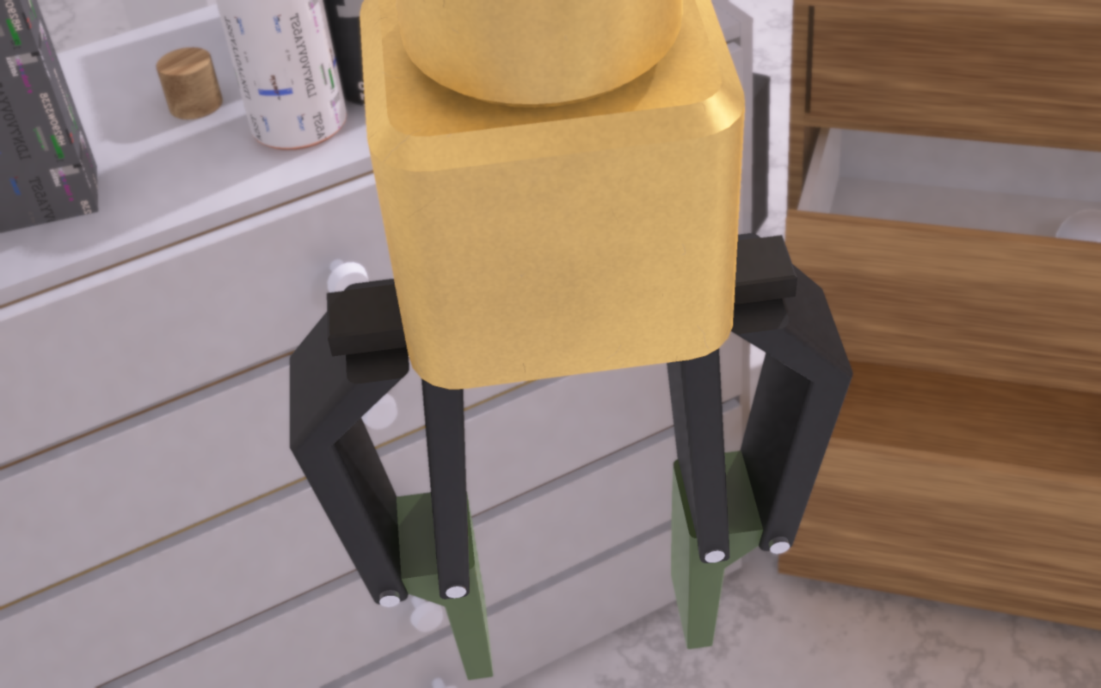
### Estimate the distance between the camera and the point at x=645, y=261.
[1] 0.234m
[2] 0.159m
[1]

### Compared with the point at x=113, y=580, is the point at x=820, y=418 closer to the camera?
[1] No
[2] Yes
[2]

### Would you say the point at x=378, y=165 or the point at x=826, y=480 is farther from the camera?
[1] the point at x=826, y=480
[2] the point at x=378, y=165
[1]

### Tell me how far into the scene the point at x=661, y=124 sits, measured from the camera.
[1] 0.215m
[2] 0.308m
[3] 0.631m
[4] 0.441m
[1]

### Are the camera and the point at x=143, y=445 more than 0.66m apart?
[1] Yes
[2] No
[1]

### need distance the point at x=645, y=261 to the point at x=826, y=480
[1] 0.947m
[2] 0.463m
[1]

